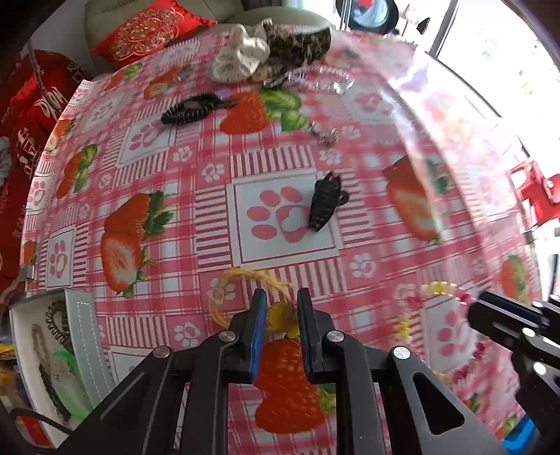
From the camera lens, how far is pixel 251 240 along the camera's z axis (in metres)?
0.15

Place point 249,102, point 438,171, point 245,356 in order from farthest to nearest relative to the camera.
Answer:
point 249,102 → point 438,171 → point 245,356

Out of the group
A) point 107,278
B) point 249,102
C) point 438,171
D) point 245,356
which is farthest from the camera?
point 249,102

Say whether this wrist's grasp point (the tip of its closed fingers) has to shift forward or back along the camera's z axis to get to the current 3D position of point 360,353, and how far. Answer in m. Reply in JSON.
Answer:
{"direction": "back", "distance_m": 0.065}

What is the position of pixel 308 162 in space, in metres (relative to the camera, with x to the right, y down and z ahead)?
(0.021, -0.062, 0.166)

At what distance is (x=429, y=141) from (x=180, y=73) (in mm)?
341

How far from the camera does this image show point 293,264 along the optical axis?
14.2 centimetres

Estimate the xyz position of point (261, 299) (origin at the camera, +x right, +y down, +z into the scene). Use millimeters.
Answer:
(-11, 30, 105)

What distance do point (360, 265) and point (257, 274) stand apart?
2.76 inches

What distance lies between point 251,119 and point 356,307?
0.607ft

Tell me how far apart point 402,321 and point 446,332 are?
1.91 inches

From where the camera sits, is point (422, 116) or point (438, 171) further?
point (422, 116)

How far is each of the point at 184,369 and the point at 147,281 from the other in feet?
0.33

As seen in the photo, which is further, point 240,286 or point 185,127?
point 185,127

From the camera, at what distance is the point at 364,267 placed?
0.14m

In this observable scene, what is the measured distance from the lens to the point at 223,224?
15.0 cm

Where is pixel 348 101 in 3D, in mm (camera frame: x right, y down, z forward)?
(72, -150, 192)

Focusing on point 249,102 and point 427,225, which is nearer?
point 427,225

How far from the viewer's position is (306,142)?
172 mm

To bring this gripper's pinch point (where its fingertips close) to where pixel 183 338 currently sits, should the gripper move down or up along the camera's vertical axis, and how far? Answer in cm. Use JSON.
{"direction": "down", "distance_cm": 3.3}

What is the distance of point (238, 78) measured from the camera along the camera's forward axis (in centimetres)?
19.2

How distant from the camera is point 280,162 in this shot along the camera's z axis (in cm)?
16.6

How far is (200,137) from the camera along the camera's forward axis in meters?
0.17

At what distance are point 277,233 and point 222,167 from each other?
72 millimetres

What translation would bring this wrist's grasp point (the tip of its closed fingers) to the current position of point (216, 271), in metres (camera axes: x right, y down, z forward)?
(-0.044, -0.013, 0.010)

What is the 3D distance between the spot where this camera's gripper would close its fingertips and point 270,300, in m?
0.009

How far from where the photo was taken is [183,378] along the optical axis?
0.198 feet
